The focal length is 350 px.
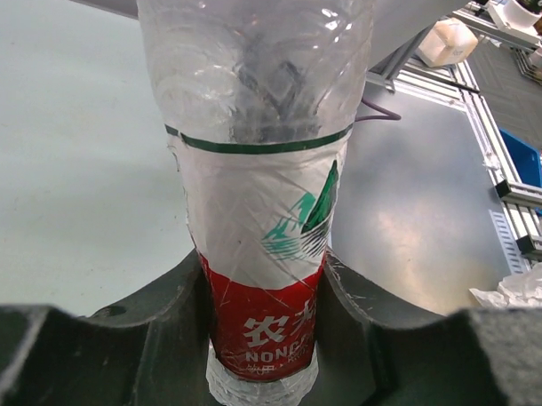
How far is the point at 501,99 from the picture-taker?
2.667 m

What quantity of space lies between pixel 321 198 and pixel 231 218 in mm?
23

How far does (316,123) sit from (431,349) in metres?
0.050

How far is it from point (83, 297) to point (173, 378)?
353 millimetres

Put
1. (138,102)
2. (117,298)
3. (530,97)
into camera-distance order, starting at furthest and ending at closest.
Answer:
(530,97) > (138,102) > (117,298)

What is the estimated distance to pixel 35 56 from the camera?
0.509 m

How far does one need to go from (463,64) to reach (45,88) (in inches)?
38.74

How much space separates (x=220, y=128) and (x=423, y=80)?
0.882m

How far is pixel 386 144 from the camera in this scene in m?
0.655

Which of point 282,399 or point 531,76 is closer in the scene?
point 282,399

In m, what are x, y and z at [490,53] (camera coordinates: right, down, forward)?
(1.928, -1.314, 3.035)

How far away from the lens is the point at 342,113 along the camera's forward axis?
0.079m

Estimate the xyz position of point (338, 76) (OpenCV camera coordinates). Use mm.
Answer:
(14, -27, 75)

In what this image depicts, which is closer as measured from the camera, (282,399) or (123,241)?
(282,399)

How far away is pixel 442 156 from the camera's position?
69.3cm

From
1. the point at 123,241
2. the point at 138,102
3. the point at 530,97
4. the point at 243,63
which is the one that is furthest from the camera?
the point at 530,97

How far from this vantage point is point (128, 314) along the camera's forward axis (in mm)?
71

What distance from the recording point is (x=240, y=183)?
8.0cm

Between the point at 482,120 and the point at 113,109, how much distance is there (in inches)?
31.38

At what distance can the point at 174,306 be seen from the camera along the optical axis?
7.8cm

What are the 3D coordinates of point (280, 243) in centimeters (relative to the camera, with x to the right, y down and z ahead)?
(0.2, 1.0, 8.9)

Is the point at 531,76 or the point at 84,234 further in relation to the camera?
the point at 531,76

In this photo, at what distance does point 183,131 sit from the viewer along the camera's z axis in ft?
0.258
